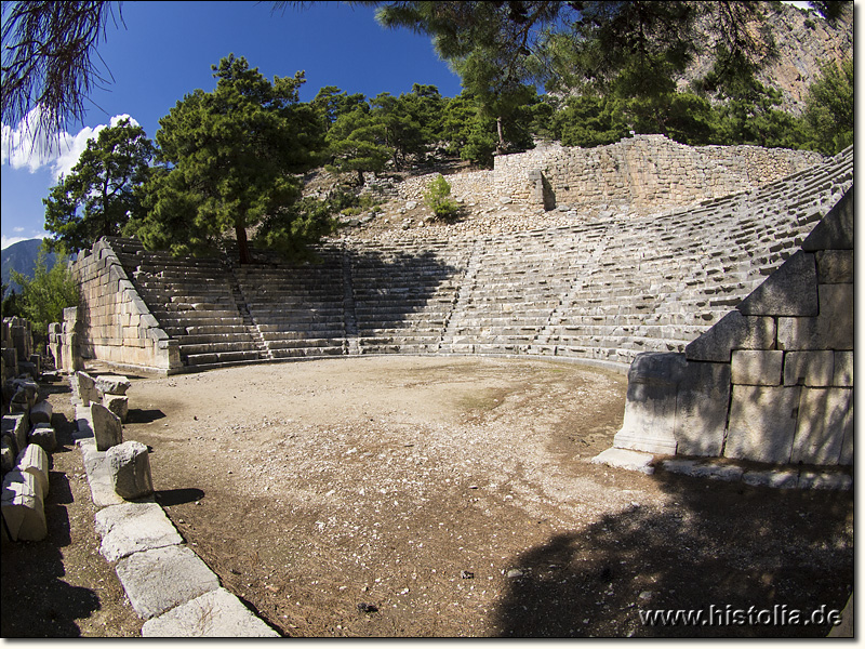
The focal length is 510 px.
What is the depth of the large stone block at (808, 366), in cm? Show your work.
Endpoints: (784, 368), (833, 368)
Physical size ≈ 36.9 cm
Apparent size = 833 - 784 = 49 px
Distance = focal length · physical size / apparent size = 510 · 36.9 / 49 = 384.1 cm
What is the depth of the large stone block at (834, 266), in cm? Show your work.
Endpoints: (816, 266), (853, 266)
Physical size ≈ 26.2 cm
Apparent size = 853 - 816 = 37 px
Distance = focal length · physical size / apparent size = 510 · 26.2 / 37 = 361.1 cm
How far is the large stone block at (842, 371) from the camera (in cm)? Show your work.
Endpoints: (843, 351), (842, 387)
Physical size ≈ 25.9 cm
Apparent size = √((843 - 842)² + (387 - 351)²) = 36 px
Distance = focal length · physical size / apparent size = 510 · 25.9 / 36 = 366.9 cm
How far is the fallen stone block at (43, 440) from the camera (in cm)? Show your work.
Endpoints: (48, 424), (48, 452)
Physical size ≈ 28.4 cm
Apparent size = 452 - 424 = 28 px
Distance = focal length · physical size / apparent size = 510 · 28.4 / 28 = 517.3 cm
